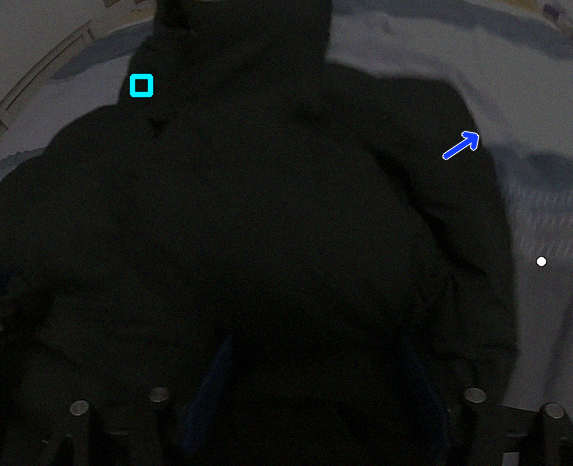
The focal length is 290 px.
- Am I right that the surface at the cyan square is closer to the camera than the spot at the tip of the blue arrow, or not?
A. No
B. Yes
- A
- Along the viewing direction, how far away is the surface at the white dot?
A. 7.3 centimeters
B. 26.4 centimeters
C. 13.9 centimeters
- C
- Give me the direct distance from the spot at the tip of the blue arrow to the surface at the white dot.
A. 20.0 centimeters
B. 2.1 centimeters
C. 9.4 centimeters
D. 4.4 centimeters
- C
